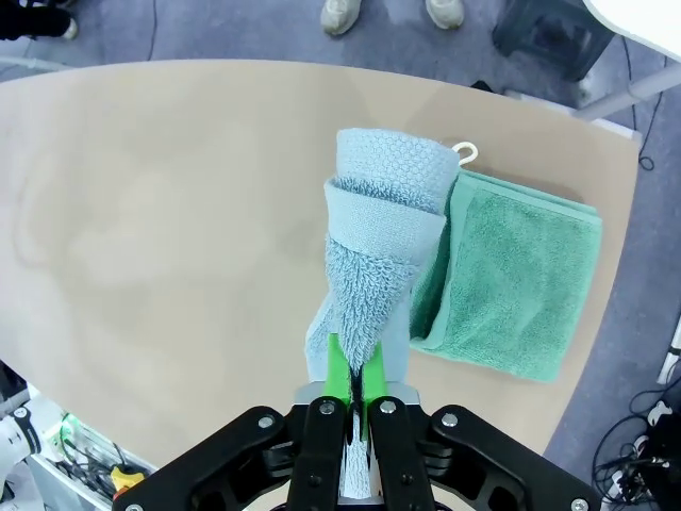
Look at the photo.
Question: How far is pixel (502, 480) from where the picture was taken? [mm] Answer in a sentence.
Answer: Measured from the camera, pixel (502, 480) is 80 millimeters away.

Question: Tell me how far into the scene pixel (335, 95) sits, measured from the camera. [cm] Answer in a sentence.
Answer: From the lens, pixel (335, 95) is about 36.0 centimeters away.

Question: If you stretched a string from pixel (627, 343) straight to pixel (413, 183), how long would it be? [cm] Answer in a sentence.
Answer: Measured point to point, pixel (627, 343) and pixel (413, 183) are 149.1 centimeters apart.

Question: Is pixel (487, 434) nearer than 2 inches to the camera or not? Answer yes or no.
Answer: No

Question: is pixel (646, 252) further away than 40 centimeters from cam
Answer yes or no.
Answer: Yes

